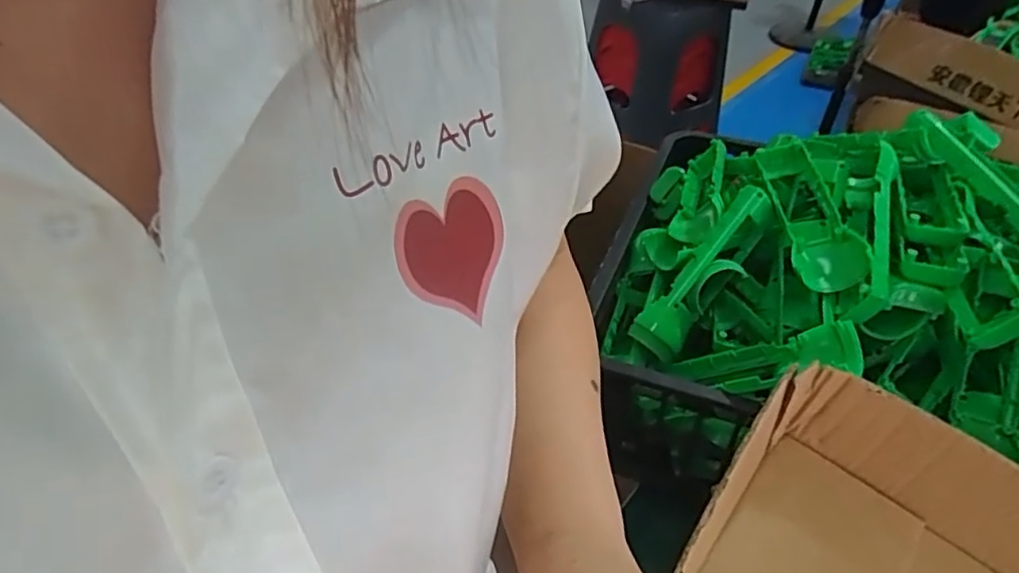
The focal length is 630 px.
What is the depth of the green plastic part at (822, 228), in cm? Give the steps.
Edges: (758, 149), (850, 288)
Physical span ≈ 13.7 cm
Span in the image = √((850 − 758)² + (288 − 149)²) = 167 px
Distance = focal length × physical span ÷ span in the image = 630 × 13.7 ÷ 167 = 51.7 cm
